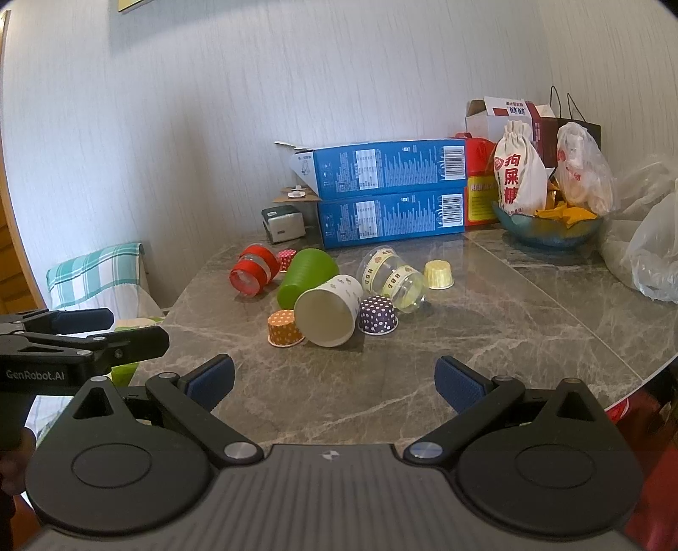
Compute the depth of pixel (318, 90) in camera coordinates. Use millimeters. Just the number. 725
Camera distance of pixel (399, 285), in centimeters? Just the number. 37.4
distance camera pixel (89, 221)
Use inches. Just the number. 31.1
